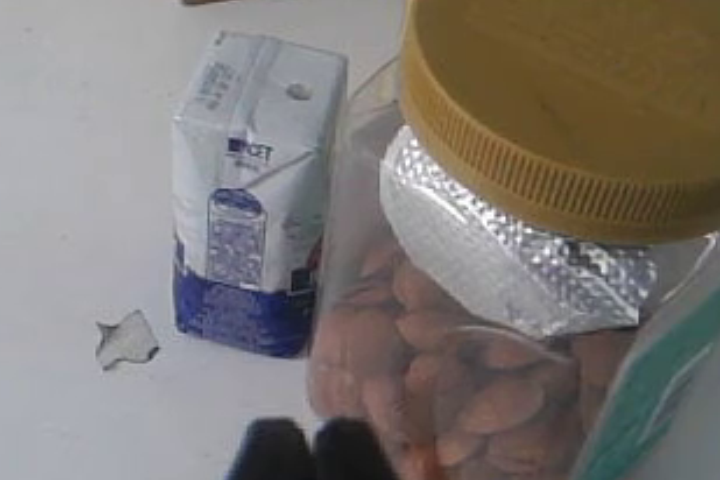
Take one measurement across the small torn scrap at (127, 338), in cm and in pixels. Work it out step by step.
Actual size ≈ 2.0 cm
Endpoints: (95, 345), (154, 333)
Size in the image = √((154 − 95)² + (345 − 333)²) = 60 px
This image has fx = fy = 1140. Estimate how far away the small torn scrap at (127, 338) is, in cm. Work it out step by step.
Distance from the camera = focal length × actual size ÷ size in the image = 1140 × 2.0 ÷ 60 = 38.0 cm
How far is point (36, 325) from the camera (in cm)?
38.5
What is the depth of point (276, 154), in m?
0.318
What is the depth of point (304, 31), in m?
0.506
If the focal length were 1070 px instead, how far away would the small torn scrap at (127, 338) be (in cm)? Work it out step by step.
Distance from the camera = focal length × actual size ÷ size in the image = 1070 × 2.0 ÷ 60 = 35.7 cm
